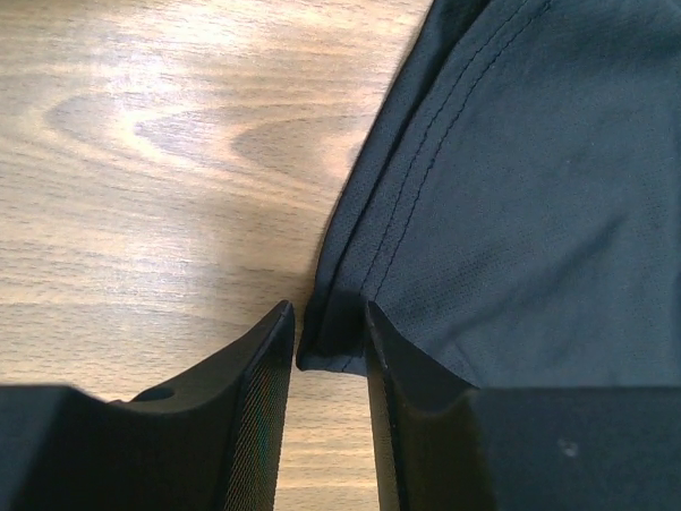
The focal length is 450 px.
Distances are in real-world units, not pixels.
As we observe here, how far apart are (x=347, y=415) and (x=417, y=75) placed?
12.3 cm

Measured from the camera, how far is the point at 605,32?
13.9 cm

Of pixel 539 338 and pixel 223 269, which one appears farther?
pixel 539 338

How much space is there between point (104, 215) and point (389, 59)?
0.323 ft

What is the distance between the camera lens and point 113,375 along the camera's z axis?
0.151 m

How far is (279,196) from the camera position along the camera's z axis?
0.141m

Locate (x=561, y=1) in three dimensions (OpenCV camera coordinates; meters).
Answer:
(0.068, -0.078, 0.134)

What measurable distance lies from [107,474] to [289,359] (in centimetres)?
9.7

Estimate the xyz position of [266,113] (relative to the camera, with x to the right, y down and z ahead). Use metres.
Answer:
(-0.022, -0.042, 0.133)

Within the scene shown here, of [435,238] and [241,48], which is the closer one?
[241,48]

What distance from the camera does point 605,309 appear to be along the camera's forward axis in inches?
6.78

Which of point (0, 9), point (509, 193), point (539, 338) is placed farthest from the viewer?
point (539, 338)

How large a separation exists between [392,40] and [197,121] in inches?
2.47

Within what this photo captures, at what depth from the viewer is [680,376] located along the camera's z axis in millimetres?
189

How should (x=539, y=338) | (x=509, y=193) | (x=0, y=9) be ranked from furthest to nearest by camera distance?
(x=539, y=338)
(x=509, y=193)
(x=0, y=9)

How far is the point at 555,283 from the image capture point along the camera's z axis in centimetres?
16.5

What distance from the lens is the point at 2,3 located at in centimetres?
11.5

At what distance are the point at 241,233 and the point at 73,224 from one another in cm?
5.0

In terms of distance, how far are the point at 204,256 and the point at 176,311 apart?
2.1cm

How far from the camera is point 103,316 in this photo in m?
0.144

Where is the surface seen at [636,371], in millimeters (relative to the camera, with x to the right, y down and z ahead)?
(125, 49, 184)

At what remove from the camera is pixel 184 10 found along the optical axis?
0.121m

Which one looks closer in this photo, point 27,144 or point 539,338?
point 27,144
